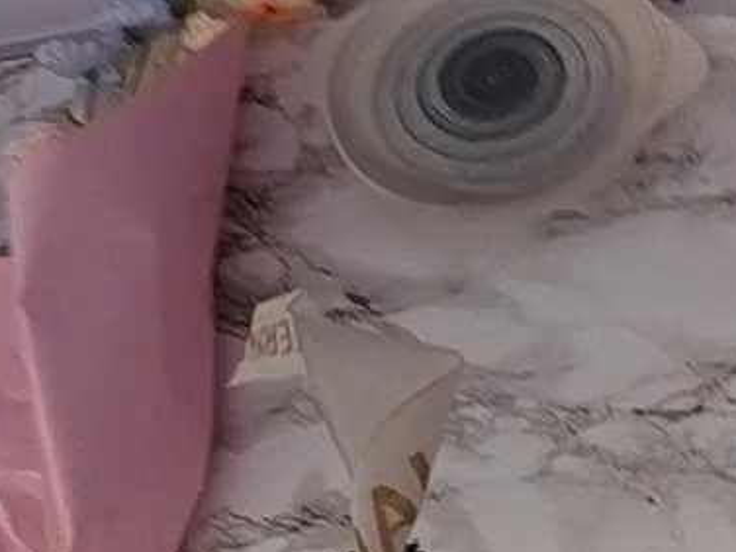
- Point (372, 265) from point (635, 249), distance, in inches?
- 5.1 in.
- Point (629, 414) from point (177, 509), distance, in inches?
- 8.0 in.
- Point (506, 462) from point (112, 341), distance, in inches?
- 6.8 in.
- What's the depth to point (177, 509), in inches?
- 11.3 in.
- How far back from the lens is point (513, 535), in inches?
- 10.5 in.
